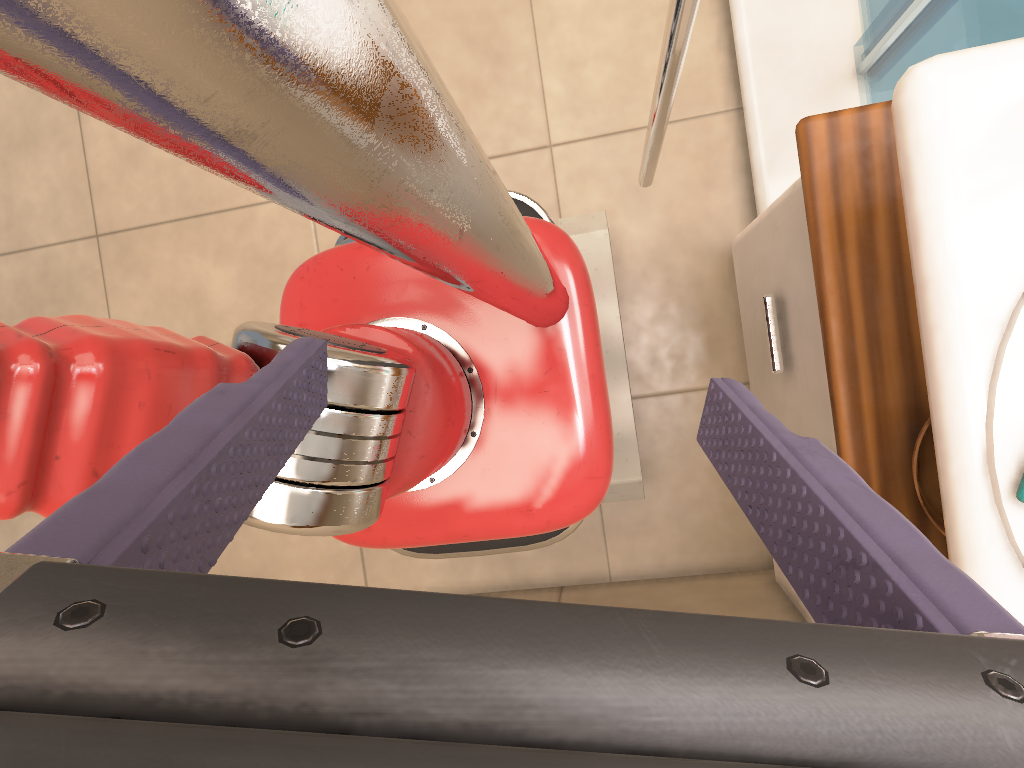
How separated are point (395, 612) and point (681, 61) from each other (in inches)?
27.00

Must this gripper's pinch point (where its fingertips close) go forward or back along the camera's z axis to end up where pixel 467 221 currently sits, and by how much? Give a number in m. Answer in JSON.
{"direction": "back", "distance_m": 0.026}

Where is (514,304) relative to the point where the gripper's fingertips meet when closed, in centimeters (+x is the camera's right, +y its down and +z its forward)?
(0.0, -5.0, 15.4)

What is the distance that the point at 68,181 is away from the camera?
1.60 m

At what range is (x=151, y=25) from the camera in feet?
0.21

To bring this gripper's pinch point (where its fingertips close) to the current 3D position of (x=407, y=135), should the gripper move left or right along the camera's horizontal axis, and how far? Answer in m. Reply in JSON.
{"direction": "left", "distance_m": 0.023}

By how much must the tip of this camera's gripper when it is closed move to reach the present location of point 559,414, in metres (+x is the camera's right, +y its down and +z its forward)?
(0.044, 0.027, 0.381)

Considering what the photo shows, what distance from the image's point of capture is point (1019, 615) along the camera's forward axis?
0.49m

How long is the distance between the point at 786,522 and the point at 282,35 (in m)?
0.14

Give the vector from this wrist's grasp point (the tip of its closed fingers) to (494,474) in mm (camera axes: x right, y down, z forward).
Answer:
(-19, 87, 393)

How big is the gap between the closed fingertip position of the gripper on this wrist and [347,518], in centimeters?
23.4

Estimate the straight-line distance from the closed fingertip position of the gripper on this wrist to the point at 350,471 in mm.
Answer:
217

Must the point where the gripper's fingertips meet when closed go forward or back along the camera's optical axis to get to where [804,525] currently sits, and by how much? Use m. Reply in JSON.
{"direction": "back", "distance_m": 0.070}

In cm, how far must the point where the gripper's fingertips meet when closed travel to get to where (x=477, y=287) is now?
7.8

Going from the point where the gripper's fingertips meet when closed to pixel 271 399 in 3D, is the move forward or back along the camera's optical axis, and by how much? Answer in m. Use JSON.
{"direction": "back", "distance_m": 0.055}

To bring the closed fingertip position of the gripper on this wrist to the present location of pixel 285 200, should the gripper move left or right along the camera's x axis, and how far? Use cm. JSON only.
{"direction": "left", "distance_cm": 4.7}

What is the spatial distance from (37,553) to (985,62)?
657 mm

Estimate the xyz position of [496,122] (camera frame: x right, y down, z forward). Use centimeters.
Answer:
(-3.6, -61.0, 142.2)

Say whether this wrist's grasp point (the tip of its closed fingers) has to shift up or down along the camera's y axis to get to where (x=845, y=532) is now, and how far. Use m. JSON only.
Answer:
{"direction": "down", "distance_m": 0.028}

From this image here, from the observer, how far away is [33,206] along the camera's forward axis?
1.62 meters
